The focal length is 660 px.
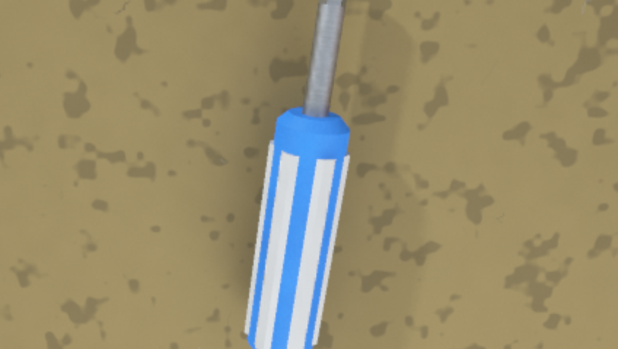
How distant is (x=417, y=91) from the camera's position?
7.95 inches

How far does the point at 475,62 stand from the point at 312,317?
0.299 ft

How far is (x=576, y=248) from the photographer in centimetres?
22.3

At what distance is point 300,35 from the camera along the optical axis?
19.4cm

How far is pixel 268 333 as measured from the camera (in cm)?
20.0

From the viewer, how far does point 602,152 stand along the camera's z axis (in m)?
0.213

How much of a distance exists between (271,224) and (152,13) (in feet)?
0.226

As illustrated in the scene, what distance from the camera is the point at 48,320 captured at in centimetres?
21.6

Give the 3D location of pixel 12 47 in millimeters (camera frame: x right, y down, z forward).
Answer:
(-85, -36, 188)

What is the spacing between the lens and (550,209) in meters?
0.218

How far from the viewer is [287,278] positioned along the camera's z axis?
0.636 feet

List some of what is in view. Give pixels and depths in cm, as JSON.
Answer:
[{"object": "screwdriver", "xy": [302, 197], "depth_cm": 18.6}]

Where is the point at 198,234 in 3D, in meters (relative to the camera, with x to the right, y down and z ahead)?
(-0.035, 0.019, 0.211)
